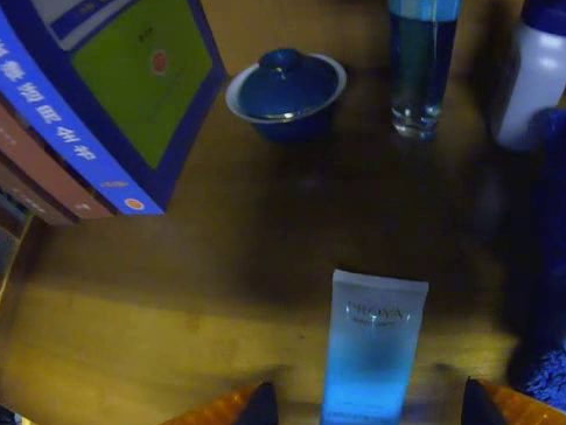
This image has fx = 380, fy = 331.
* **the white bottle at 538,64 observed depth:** 152 millimetres.
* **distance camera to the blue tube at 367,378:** 146 millimetres.
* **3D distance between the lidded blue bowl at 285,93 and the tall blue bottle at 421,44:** 85 millimetres.
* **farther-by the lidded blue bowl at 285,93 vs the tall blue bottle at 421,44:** 52 millimetres.
